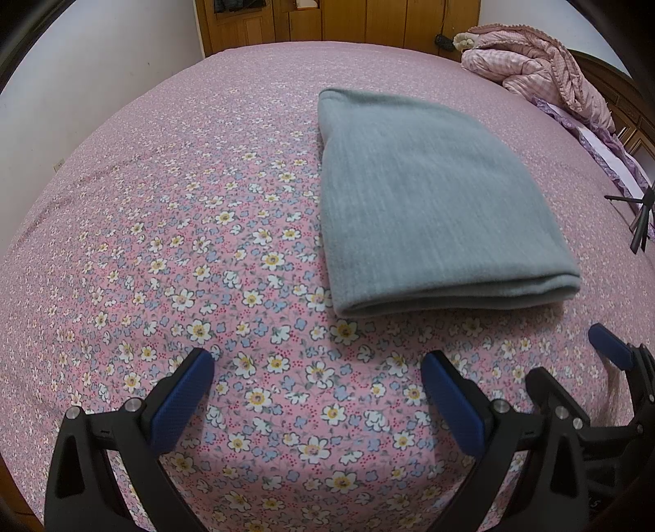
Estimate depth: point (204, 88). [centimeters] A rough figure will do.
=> About 30 centimeters
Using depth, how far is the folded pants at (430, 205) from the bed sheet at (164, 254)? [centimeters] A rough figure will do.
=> About 14 centimeters
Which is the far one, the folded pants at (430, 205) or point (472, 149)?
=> Point (472, 149)
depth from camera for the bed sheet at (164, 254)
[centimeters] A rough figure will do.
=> About 12 centimeters
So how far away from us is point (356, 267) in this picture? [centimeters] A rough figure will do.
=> About 9 centimeters
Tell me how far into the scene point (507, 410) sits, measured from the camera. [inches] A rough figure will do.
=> About 2 inches
